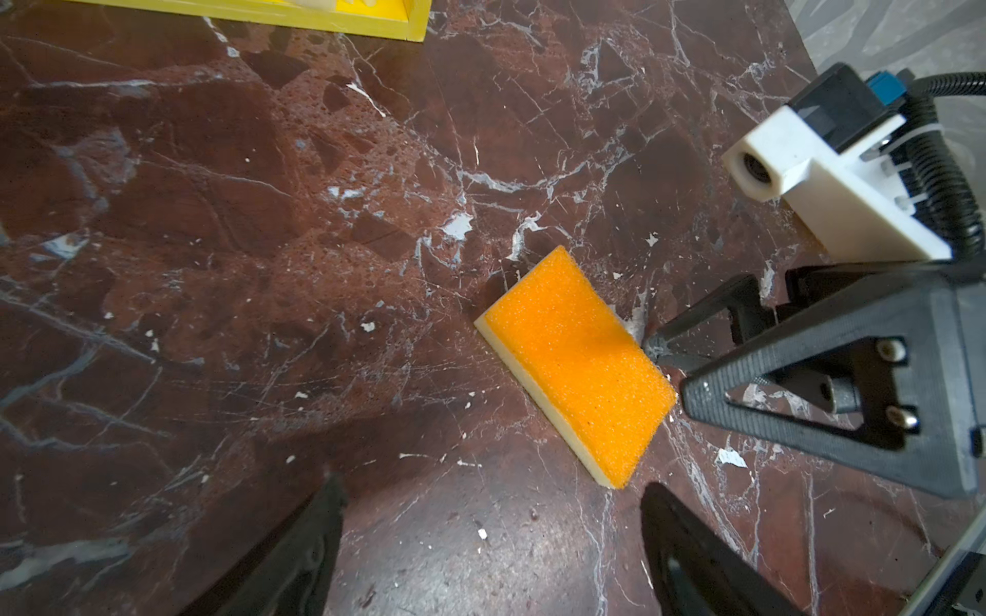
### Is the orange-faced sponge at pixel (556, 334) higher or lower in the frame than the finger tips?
The orange-faced sponge at pixel (556, 334) is higher in the frame.

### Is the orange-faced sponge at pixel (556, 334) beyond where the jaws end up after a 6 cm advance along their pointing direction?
Yes

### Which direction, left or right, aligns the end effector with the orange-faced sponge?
The orange-faced sponge? right.

